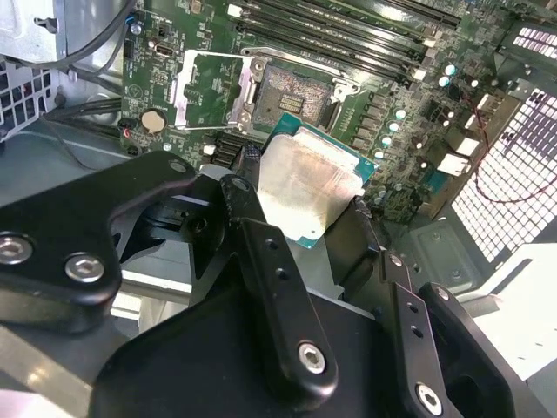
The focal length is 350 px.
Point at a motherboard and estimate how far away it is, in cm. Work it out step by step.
Pixel: (385, 74)
Edges: (123, 111), (469, 111)
Size in pixels = 469 - 123 = 346 px
Physical size ≈ 30.3 cm
Distance from the camera = focal length * physical size / size in pixels = 350 * 30.3 / 346 = 30.7 cm
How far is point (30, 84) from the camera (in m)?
0.27
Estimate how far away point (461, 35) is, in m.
0.26
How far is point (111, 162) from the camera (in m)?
0.31
